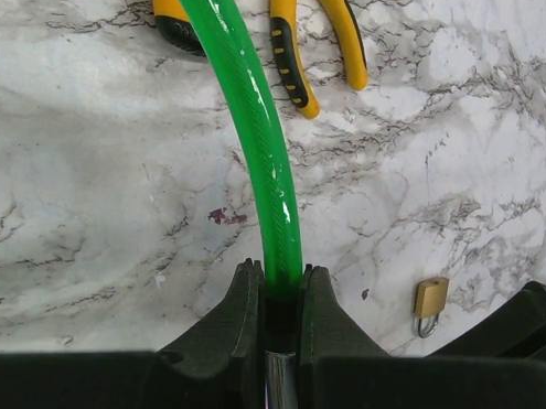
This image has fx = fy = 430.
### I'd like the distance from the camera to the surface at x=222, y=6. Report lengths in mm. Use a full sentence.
The surface at x=222, y=6 lies at roughly 98 mm from the camera.

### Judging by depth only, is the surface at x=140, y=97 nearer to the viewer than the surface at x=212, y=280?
yes

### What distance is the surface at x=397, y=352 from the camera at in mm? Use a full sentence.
The camera is separated from the surface at x=397, y=352 by 382 mm.

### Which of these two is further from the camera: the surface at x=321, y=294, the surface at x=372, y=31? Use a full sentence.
For the surface at x=321, y=294 versus the surface at x=372, y=31, the deeper object is the surface at x=372, y=31.

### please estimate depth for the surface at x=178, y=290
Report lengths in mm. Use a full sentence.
The camera is separated from the surface at x=178, y=290 by 244 mm.

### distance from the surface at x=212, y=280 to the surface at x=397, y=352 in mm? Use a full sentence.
The distance from the surface at x=212, y=280 to the surface at x=397, y=352 is 215 mm.

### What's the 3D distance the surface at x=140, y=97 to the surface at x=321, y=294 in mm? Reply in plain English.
Straight-line distance, the surface at x=140, y=97 to the surface at x=321, y=294: 149 mm.

